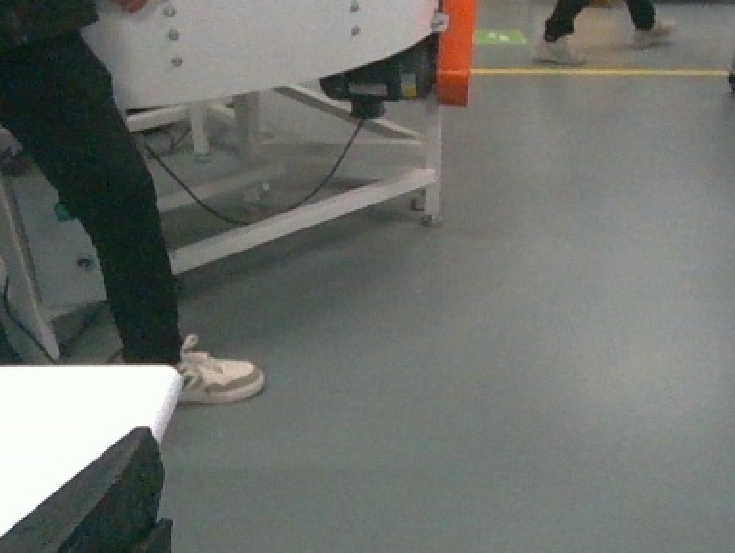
The front-to-back separation from the surface at column 131, row 164 back to the surface at column 403, row 4 is 0.35 meters.
The direct distance between the surface at column 37, row 75 and the surface at column 403, row 4 works out to 0.82 meters.
As for the surface at column 37, row 75 and the surface at column 54, row 419, the farther away is the surface at column 37, row 75.
Ranking the surface at column 60, row 45 and the surface at column 56, row 335 by depth, the farther comes out as the surface at column 56, row 335.
